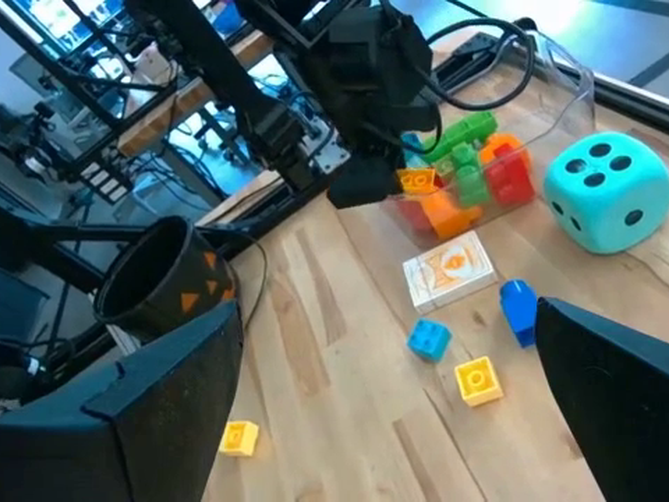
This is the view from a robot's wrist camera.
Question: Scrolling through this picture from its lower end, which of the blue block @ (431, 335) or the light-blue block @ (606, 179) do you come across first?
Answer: the blue block

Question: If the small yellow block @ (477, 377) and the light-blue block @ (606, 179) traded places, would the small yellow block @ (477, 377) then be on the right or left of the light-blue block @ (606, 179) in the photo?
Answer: right

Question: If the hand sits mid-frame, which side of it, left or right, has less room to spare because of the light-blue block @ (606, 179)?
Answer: right

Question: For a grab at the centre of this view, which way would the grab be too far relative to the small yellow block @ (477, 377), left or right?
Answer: left

